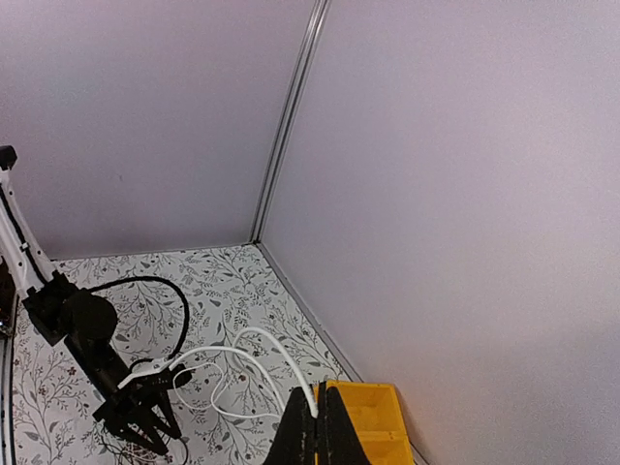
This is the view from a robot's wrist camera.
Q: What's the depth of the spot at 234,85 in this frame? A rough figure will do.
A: 31in
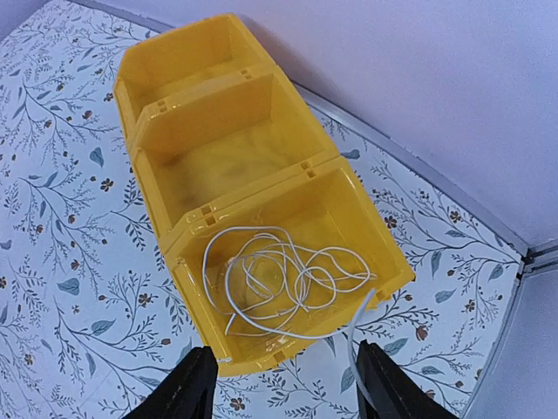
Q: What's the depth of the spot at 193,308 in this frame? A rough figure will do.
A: 9in
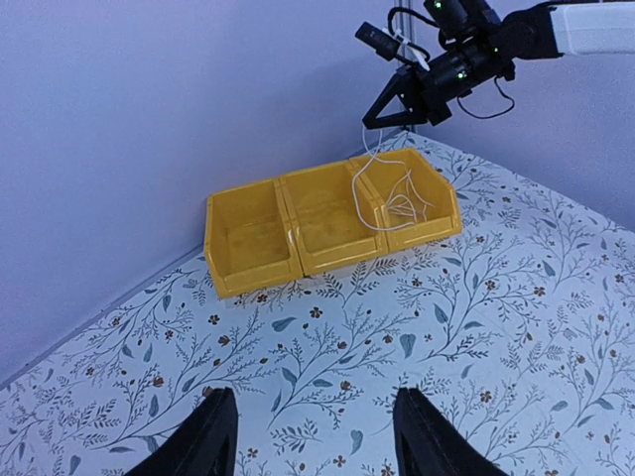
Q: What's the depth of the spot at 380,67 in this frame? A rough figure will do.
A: 27in
